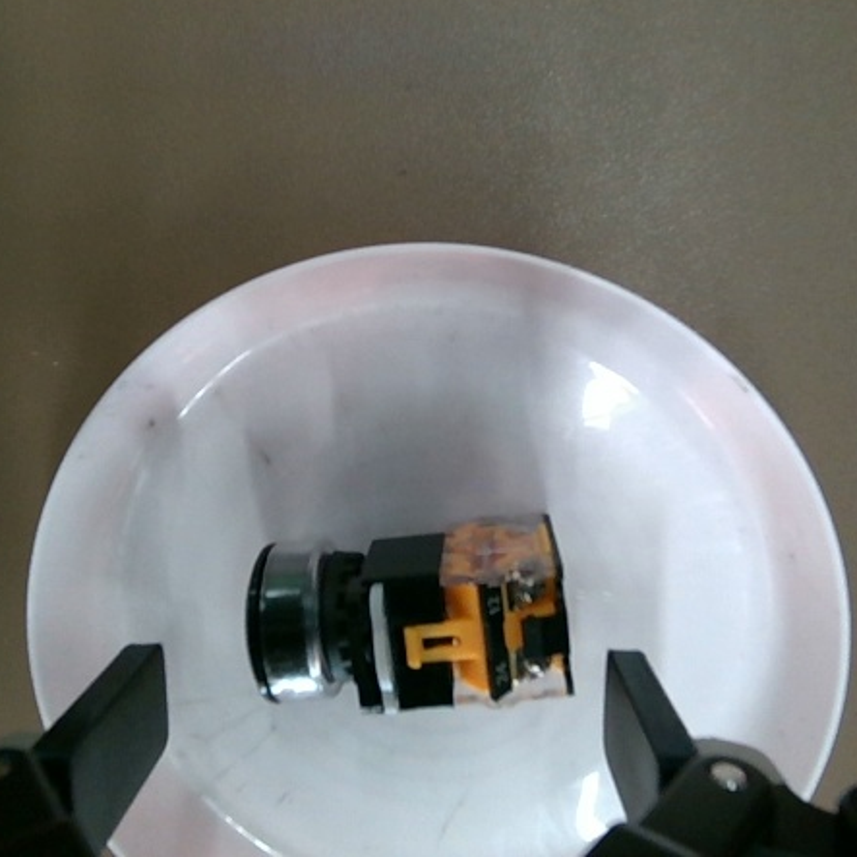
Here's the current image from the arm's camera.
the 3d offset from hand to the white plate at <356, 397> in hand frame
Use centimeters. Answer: 0.9 cm to the left, 5.8 cm up, 1.6 cm forward.
